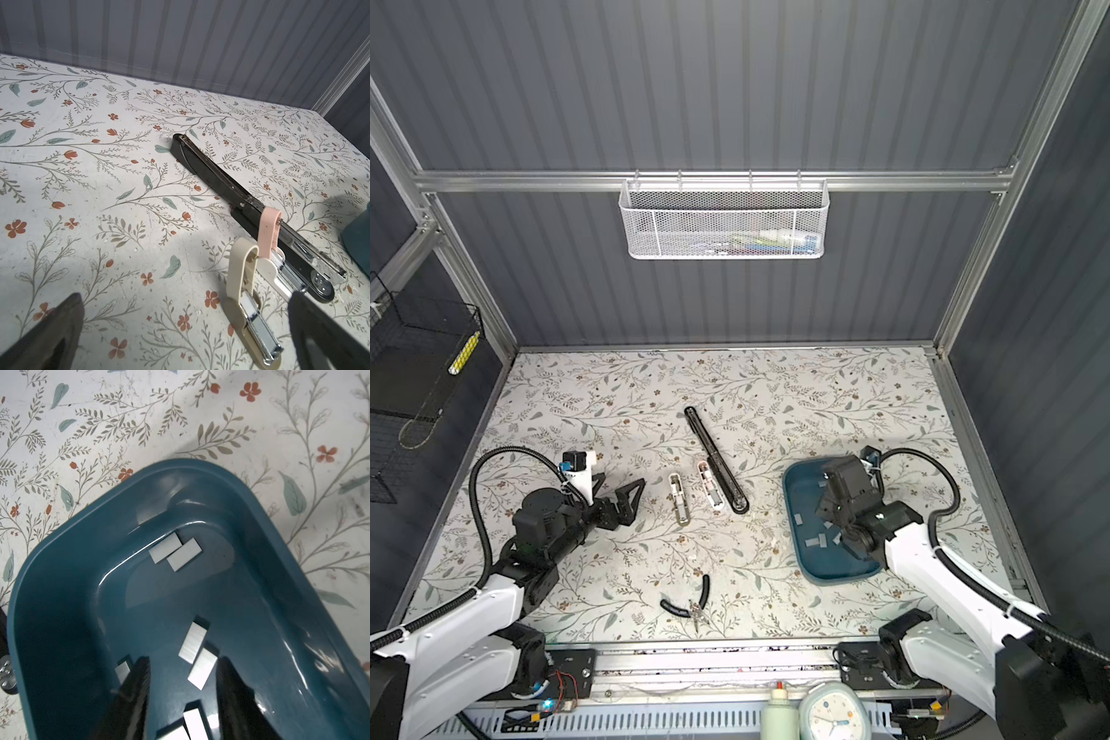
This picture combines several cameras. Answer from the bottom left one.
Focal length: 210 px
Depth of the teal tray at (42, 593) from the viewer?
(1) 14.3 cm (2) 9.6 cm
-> (1)
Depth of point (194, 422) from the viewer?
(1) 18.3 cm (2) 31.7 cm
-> (1)
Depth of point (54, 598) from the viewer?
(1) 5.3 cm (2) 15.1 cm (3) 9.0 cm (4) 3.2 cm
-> (2)
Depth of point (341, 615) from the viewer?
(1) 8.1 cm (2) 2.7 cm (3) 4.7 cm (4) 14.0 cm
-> (4)
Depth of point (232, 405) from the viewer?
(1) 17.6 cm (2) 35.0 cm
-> (1)
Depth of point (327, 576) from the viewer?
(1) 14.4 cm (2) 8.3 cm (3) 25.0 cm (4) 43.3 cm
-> (1)
